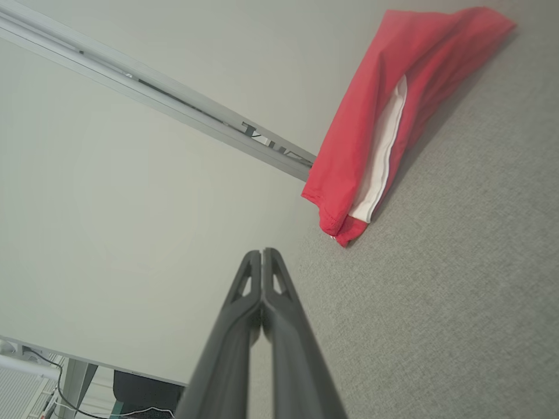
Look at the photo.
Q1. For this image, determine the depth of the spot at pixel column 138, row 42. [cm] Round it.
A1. 59

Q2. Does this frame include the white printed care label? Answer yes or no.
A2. no

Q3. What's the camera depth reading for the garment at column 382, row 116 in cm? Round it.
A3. 29

